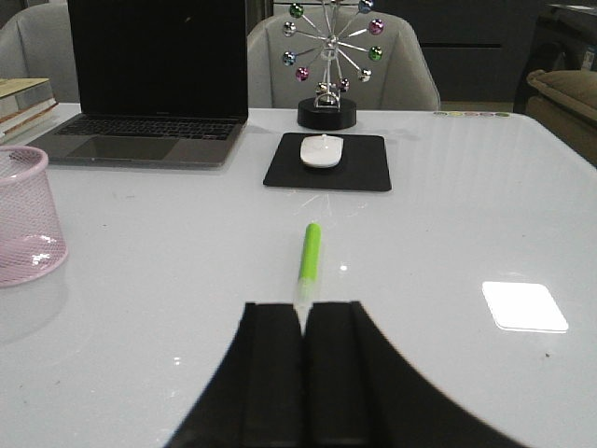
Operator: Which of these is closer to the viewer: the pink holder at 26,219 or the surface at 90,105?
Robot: pink holder at 26,219
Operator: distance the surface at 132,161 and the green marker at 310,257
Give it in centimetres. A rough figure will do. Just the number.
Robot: 34
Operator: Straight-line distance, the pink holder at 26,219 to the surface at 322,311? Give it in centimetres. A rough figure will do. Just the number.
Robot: 37
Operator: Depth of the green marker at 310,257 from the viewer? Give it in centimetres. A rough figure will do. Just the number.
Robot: 42
